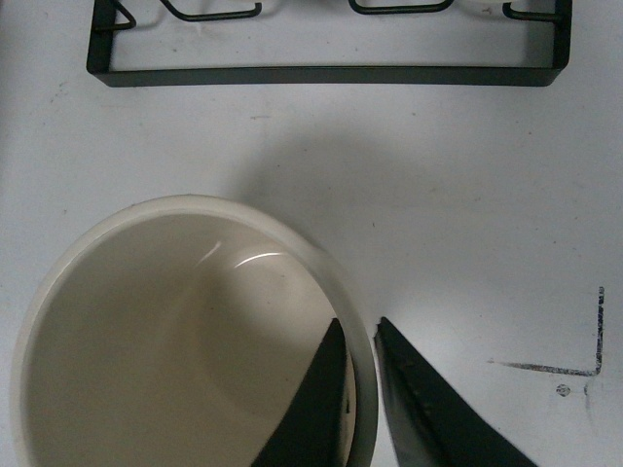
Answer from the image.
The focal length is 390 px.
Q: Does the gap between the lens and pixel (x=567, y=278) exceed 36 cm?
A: No.
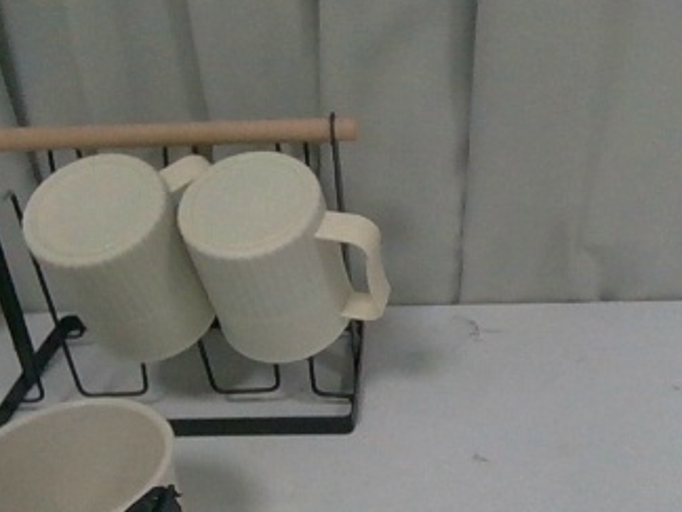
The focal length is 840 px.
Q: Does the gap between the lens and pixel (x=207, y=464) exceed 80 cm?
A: No.
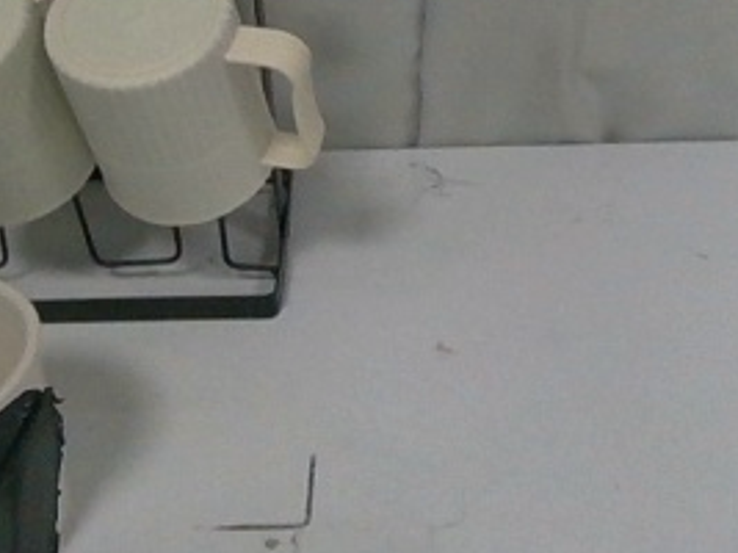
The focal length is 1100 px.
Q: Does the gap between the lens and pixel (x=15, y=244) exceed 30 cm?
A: Yes.
